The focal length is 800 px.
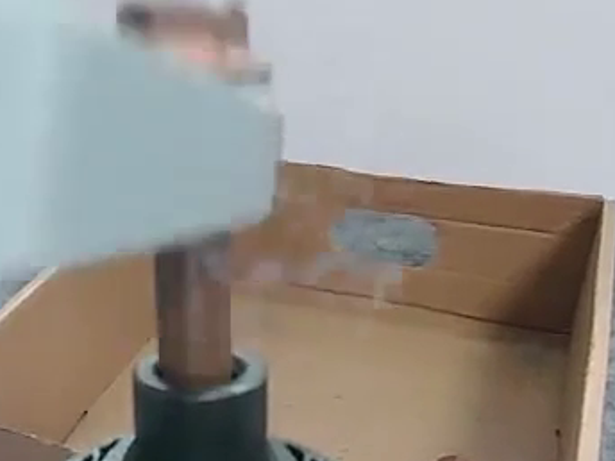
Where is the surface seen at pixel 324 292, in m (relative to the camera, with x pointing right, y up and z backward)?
(0.008, -0.029, -0.381)

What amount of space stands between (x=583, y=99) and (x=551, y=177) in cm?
4.5

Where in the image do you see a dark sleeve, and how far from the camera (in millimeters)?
(201, 436), 105 millimeters

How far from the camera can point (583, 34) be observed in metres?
0.41

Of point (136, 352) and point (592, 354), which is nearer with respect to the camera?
point (592, 354)

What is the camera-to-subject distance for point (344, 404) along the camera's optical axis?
1.019 feet

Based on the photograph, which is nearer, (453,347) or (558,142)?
(453,347)

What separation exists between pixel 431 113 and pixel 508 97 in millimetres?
42

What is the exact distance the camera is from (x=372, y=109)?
46.0 centimetres

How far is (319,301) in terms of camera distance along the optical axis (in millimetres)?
374

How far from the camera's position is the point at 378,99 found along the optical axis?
0.46 m

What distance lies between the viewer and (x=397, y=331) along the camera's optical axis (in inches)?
13.84

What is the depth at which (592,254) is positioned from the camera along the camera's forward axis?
1.010 ft

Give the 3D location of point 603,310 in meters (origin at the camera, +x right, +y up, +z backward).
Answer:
(0.091, -0.025, -0.248)

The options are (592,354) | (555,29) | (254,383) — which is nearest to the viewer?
(254,383)

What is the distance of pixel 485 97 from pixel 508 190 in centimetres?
12.5

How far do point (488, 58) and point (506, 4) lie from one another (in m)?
0.03

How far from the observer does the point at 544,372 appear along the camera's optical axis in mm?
323
